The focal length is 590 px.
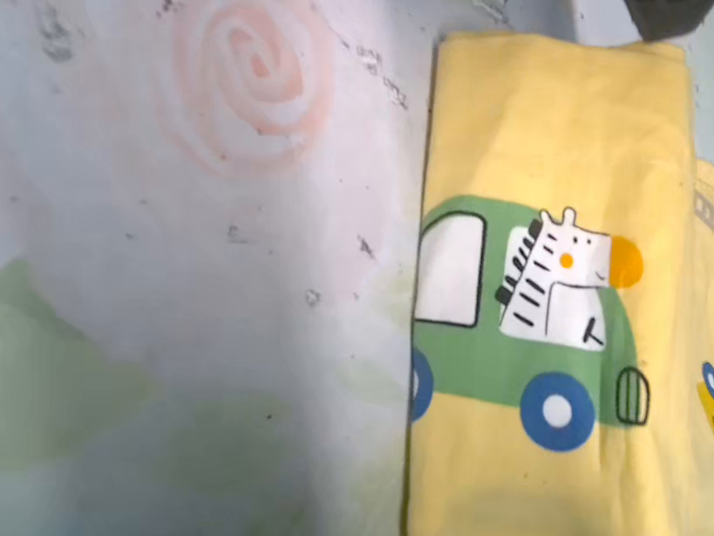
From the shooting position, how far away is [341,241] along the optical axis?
0.158m

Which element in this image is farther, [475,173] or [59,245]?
[475,173]

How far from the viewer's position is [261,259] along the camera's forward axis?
0.477 feet

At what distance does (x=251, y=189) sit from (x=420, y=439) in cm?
7.5

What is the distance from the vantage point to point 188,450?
0.445 ft

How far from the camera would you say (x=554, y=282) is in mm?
152

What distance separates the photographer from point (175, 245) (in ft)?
0.443

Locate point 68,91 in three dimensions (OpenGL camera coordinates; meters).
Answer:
(-0.053, 0.032, -0.125)

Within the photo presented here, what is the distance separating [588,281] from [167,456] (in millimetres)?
106

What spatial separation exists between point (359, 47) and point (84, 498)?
0.115m

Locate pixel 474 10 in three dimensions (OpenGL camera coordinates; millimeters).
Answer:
(40, 80, -189)

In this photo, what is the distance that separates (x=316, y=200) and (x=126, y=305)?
4.8 centimetres

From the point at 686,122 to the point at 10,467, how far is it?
17.3cm

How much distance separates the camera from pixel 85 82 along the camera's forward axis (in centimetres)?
12.6

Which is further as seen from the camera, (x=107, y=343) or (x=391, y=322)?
(x=391, y=322)

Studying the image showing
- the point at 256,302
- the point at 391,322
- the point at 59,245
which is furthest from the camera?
the point at 391,322

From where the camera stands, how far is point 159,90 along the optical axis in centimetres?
13.3

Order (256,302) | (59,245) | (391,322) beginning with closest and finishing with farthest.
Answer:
(59,245) → (256,302) → (391,322)

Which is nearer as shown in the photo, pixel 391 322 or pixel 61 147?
pixel 61 147

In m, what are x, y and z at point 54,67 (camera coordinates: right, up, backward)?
(-0.055, 0.035, -0.123)

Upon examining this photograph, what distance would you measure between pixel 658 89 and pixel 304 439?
13.1 cm

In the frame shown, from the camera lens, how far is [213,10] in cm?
14.0

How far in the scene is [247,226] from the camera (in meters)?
0.144
